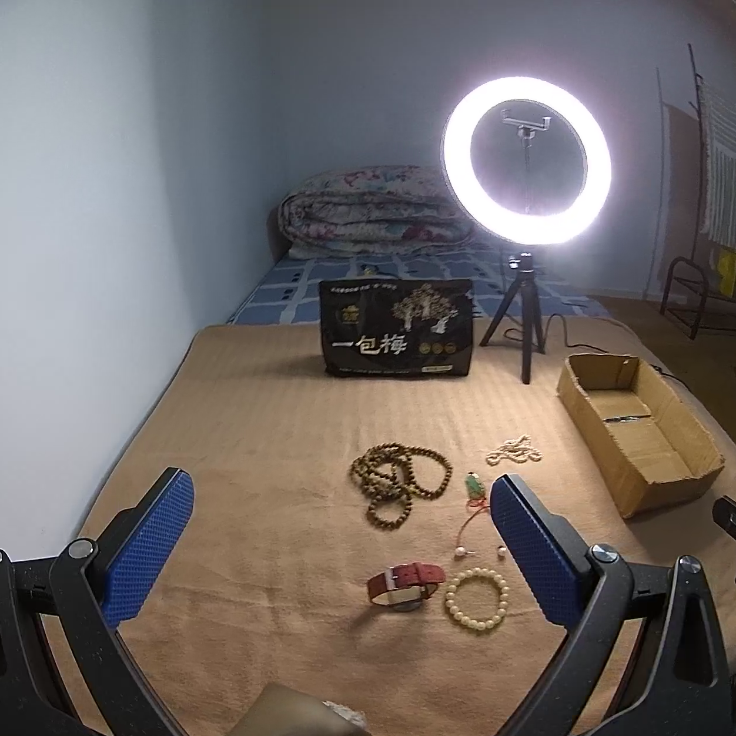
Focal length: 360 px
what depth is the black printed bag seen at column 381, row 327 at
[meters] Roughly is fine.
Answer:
About 0.55 meters
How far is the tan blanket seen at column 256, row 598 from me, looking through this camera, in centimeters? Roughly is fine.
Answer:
About 28 centimeters
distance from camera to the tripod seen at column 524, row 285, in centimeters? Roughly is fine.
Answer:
About 52 centimeters
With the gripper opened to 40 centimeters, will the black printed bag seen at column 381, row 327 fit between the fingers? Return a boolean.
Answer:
True
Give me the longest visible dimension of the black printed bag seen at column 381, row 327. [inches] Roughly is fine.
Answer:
About 9 inches
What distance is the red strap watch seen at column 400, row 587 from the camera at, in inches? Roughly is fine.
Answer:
About 9 inches
